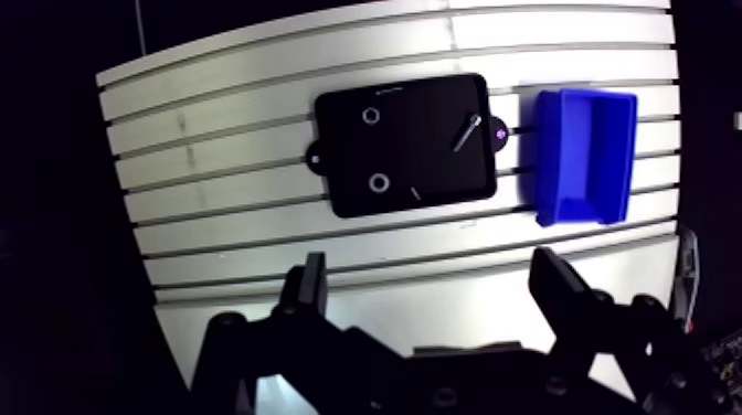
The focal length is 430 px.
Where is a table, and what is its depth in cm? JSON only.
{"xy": [221, 144], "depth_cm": 50.7}
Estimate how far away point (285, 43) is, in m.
0.467
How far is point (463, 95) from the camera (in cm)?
46.6
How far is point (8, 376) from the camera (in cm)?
169.8
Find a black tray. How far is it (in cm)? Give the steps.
Position in the image: (425, 155)
Endpoints: (396, 82), (414, 207)
Size in pixels = √((414 − 396)² + (207 − 82)²) = 126 px
True size ≈ 15.0 cm
Depth = focal length × true size ÷ size in pixels = 430 × 15.0 ÷ 126 = 51.2 cm
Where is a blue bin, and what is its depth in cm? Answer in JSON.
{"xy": [550, 166], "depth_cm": 44.7}
